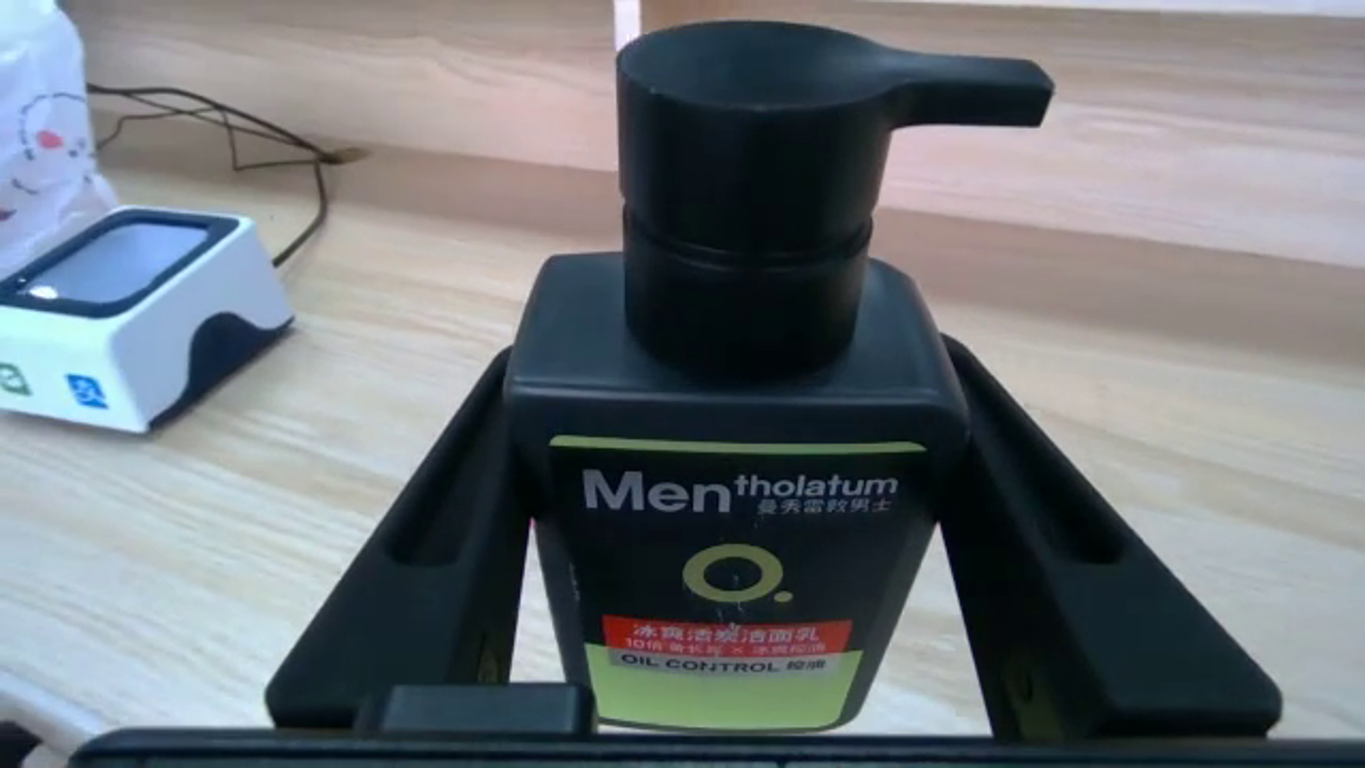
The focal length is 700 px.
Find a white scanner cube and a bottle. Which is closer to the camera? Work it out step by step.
White scanner cube: pixel (143, 310), depth ≈ 31.7 cm
Bottle: pixel (736, 408), depth ≈ 8.7 cm
Comparison: 8.7 < 31.7
Answer: bottle
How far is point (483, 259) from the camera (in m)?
0.47
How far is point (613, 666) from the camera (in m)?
0.12
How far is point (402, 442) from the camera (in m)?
0.33
